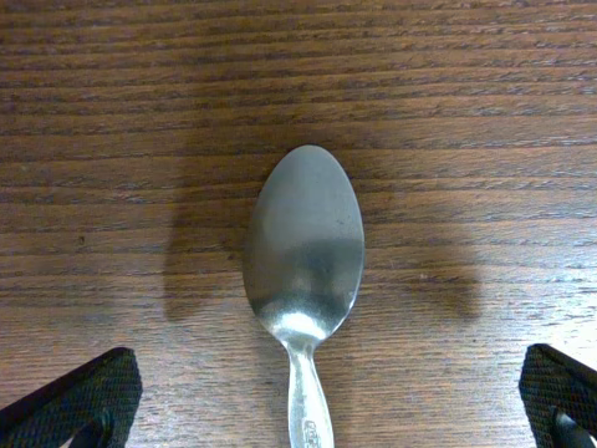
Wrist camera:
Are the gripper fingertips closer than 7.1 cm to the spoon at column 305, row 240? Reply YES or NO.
YES
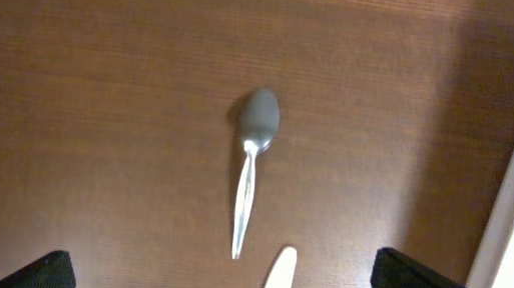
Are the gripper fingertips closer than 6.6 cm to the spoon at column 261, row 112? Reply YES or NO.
NO
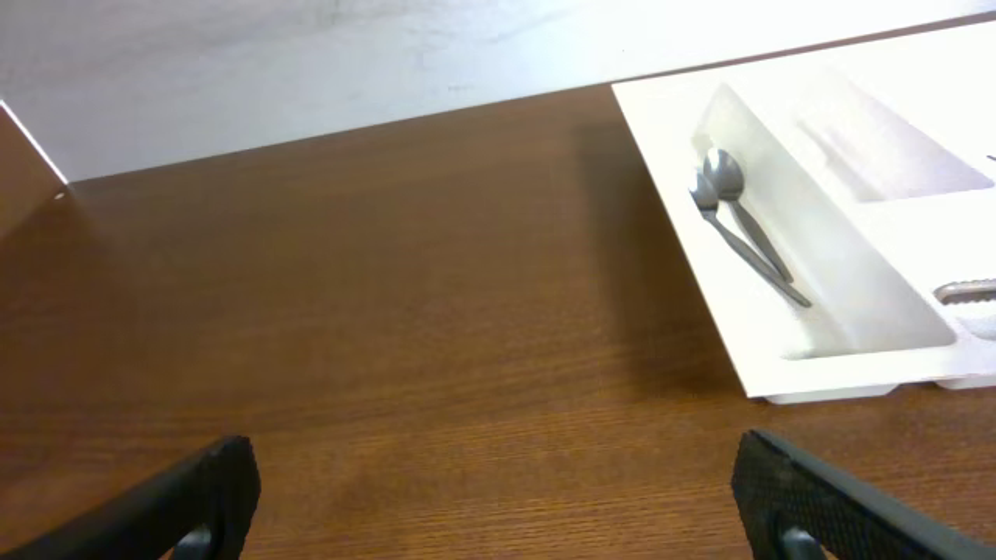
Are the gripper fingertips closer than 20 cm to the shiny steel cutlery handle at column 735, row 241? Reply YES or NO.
NO
